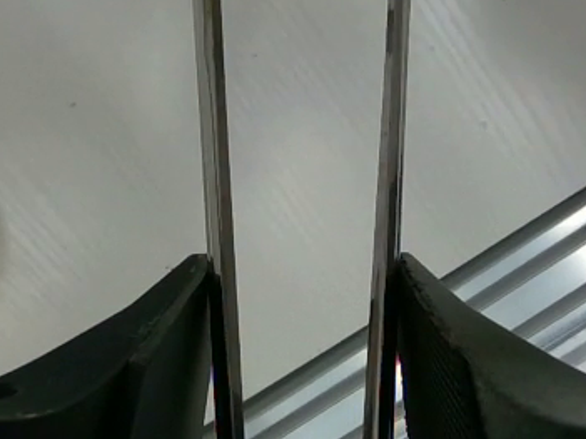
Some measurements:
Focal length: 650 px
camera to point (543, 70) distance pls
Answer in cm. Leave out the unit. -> 30.4
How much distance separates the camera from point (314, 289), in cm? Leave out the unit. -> 33.2
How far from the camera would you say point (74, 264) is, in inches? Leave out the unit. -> 12.5
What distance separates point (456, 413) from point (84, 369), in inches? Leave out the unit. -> 1.9
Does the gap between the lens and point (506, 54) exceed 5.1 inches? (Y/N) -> Y.
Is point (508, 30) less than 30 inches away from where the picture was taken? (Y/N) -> Y.
